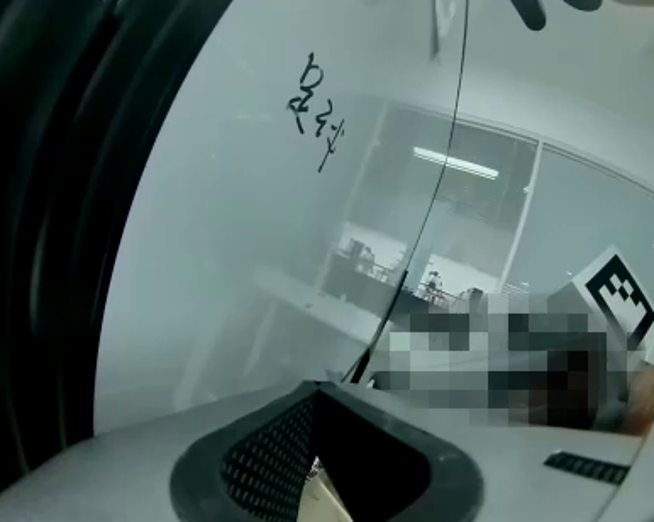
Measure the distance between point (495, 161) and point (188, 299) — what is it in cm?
209.5

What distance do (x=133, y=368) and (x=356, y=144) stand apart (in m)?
0.149

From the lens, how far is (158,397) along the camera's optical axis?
0.074 meters

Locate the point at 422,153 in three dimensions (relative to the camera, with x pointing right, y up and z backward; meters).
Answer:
(0.157, 0.175, -0.387)

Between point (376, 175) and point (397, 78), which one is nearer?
point (397, 78)

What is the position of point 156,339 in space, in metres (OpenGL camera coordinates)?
(-0.051, -0.024, -0.066)

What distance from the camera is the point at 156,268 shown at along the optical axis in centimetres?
5.9

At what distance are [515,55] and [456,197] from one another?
141.8cm

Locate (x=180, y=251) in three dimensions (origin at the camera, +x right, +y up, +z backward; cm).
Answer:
(-4.0, 0.2, -6.4)

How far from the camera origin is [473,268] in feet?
5.366

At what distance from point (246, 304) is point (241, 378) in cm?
5.3

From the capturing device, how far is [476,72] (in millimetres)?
1639

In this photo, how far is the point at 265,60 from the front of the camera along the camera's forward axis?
6.1 cm

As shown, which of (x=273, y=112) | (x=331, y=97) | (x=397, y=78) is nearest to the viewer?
(x=273, y=112)

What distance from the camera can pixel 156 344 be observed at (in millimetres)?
67

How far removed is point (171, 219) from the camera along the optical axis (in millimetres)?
58

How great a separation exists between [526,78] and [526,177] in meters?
0.866

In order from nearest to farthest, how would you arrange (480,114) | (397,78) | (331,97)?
(331,97)
(397,78)
(480,114)

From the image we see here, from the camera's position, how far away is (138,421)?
0.068 meters

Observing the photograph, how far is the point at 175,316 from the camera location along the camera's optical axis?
2.79 inches

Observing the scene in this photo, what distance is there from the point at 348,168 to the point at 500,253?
1.839 meters

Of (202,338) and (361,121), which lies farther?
(361,121)

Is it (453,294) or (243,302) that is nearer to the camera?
(243,302)
